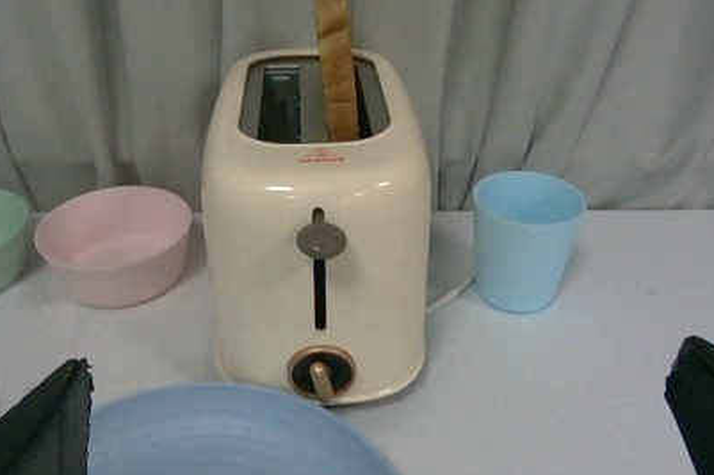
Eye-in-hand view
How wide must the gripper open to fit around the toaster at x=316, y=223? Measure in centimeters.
I'd put it at 12.0 centimeters.
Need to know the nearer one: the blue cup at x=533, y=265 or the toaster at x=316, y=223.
It's the toaster.
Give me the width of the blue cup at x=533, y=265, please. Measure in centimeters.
6.5 centimeters
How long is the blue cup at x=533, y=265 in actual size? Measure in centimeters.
10.2 centimeters end to end.
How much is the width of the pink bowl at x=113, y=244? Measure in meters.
Something like 0.110 meters.
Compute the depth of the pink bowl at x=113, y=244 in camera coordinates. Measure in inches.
Around 22.9 inches.
